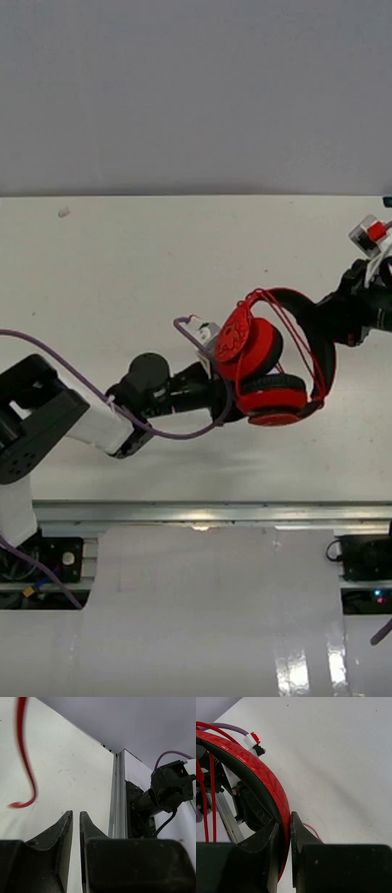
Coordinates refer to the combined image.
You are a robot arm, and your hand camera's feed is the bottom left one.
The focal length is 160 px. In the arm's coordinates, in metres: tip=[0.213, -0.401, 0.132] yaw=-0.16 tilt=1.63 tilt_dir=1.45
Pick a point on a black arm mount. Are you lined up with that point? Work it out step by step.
Black arm mount: at (166, 791)
Spot straight below the gripper: (33, 856)
Error right in the picture ~ 0.213 m
Error up in the picture ~ 0.145 m
Picture right, in the arm's axes = (cos(yaw), sin(yaw)) = (cos(-0.16), sin(-0.16)) = (0.987, -0.159)
Picture up, in the arm's axes = (-sin(yaw), cos(yaw)) = (0.159, 0.987)
Move = error right * picture right + error up * picture up = 0.213 * (0.987, -0.159) + 0.145 * (0.159, 0.987) = (0.233, 0.109) m
New position = tip + move = (0.213, -0.401) + (0.233, 0.109) = (0.446, -0.292) m
Distance to move = sqrt(0.233**2 + 0.109**2) = 0.257 m
Lined up (within 0.02 m)? 0.257 >= 0.02, so no
